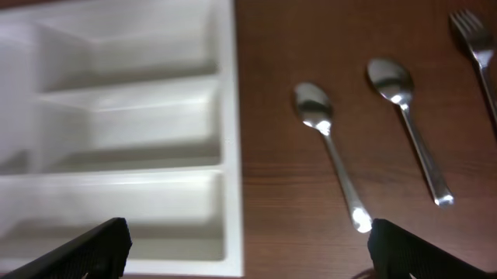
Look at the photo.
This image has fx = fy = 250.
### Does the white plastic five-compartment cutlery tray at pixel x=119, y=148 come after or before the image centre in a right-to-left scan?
after

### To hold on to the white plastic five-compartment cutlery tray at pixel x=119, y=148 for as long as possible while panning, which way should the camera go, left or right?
left

